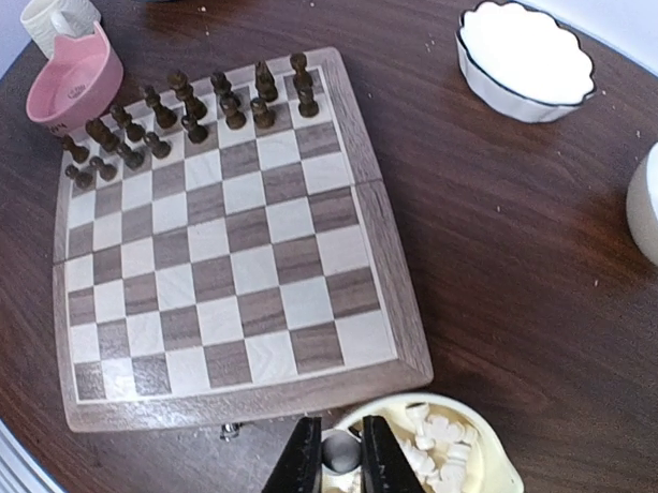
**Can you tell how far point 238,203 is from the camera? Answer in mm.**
257mm

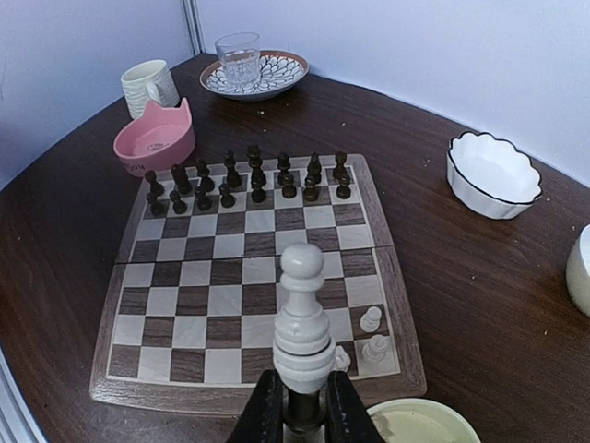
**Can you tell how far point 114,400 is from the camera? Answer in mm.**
202mm

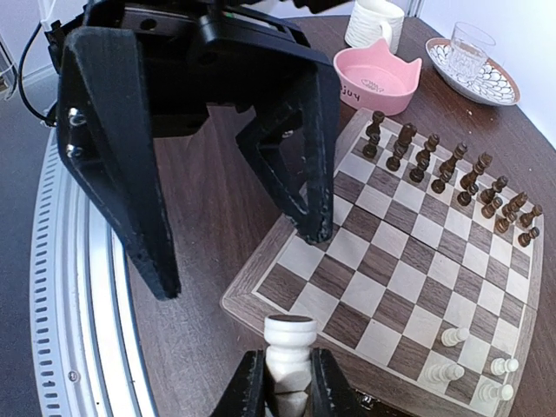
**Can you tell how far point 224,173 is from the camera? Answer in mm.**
318mm

